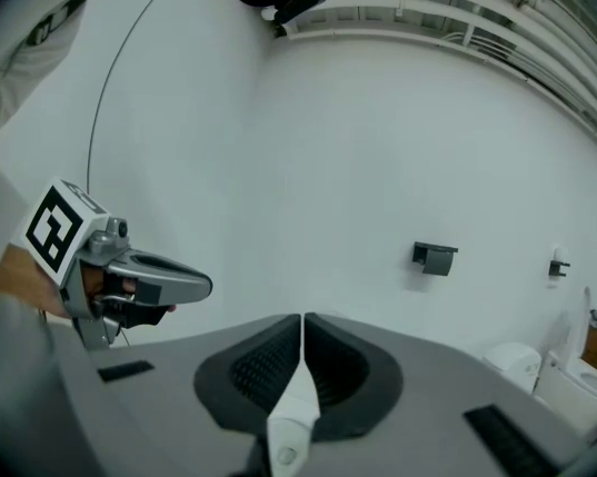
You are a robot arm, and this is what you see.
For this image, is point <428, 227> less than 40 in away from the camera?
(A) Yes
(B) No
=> (A)
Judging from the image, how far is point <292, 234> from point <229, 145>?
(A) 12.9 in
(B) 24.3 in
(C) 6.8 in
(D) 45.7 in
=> (B)
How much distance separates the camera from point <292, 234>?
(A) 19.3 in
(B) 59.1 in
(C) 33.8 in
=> (C)
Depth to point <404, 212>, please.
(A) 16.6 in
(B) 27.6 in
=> (B)
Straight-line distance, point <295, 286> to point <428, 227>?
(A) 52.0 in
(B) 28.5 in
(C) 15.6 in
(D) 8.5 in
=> (B)
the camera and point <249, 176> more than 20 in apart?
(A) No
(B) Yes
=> (B)
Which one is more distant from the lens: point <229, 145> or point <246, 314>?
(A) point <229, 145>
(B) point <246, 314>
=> (B)
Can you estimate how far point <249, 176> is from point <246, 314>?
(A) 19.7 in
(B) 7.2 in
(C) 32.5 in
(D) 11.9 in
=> (C)
